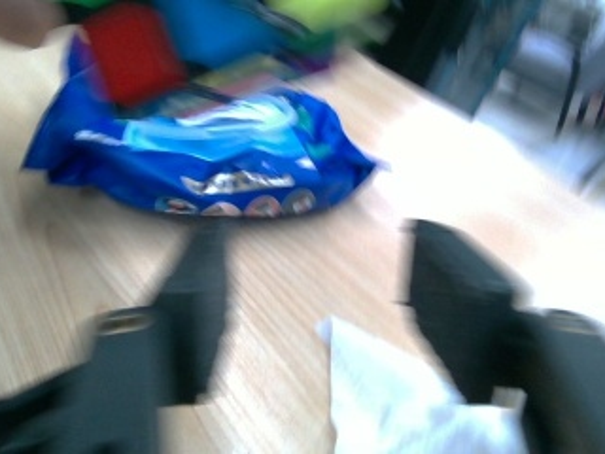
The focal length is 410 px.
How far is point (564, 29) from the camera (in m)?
3.51
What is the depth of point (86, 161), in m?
0.20
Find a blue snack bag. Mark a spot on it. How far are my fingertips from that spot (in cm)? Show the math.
Where the fingertips would meet: at (318, 250), depth ≈ 11.2 cm
Blue snack bag: at (258, 157), depth ≈ 22.9 cm
Ahead = object depth − fingertip depth = 22.9 − 11.2 = 11.7 cm
Right of the fingertips ≈ -2.4 cm
Down from the fingertips ≈ -4.5 cm
Total distance = √(ahead² + right² + down²) = √(11.7² + (-2.4)² + (-4.5)²) = 12.8 cm
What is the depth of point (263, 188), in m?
0.22
